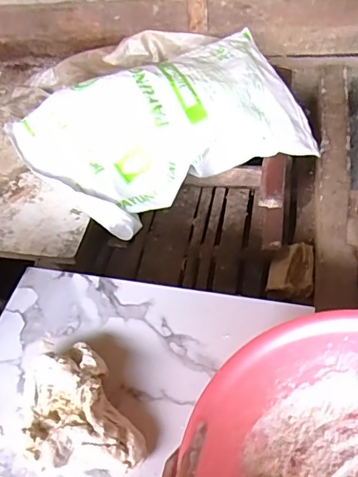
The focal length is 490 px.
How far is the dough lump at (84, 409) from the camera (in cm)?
64.4
